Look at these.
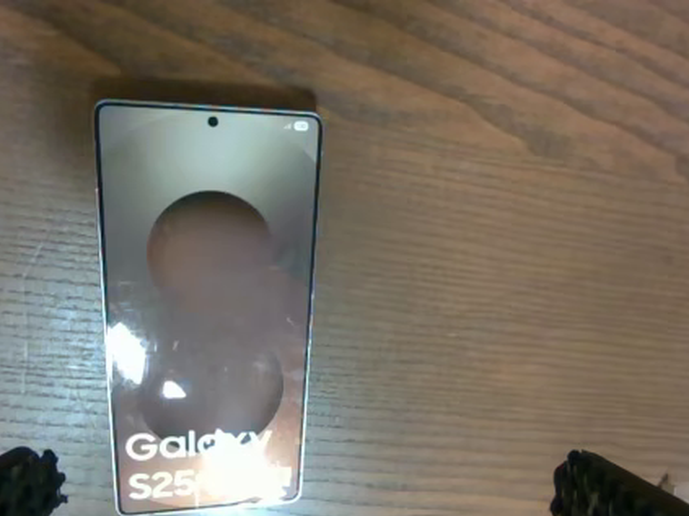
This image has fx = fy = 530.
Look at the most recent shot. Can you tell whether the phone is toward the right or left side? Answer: left
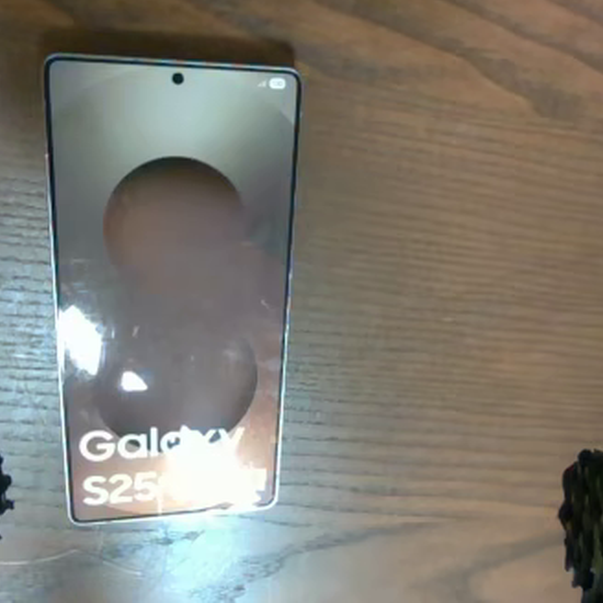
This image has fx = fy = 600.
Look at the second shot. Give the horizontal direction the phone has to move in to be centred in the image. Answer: right
